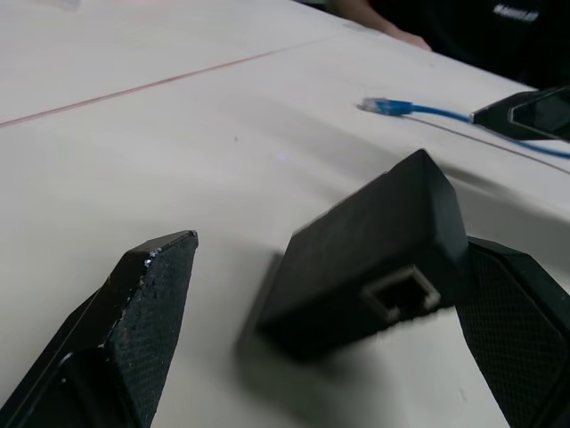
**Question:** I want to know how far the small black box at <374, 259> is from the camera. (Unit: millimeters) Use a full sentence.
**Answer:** The small black box at <374, 259> is at a depth of 81 mm.

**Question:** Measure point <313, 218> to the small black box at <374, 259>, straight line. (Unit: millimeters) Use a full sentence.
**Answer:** The Euclidean distance from point <313, 218> to the small black box at <374, 259> measures 69 mm.

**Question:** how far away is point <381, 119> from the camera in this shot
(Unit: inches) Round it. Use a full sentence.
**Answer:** From the viewpoint of this photo, point <381, 119> is 10 in away.

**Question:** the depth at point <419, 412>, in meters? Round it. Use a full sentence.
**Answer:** The distance between the lens and point <419, 412> is 0.09 m.

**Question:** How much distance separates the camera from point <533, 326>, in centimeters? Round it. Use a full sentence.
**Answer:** From the lens, point <533, 326> is about 6 cm away.

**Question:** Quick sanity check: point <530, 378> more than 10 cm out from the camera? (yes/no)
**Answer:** no

